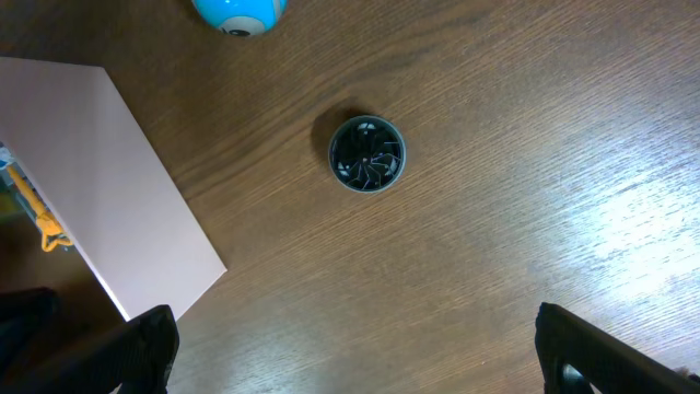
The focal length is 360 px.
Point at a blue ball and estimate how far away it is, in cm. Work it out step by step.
Location: (244, 18)
Endpoints: (203, 18), (279, 18)
Apparent span = 279 - 203 = 76 px
True span ~ 4.4 cm
Depth = focal length * true span / apparent span = 360 * 4.4 / 76 = 20.8 cm
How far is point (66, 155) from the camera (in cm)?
21.0
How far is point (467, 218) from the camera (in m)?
0.26
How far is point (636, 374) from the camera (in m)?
0.06
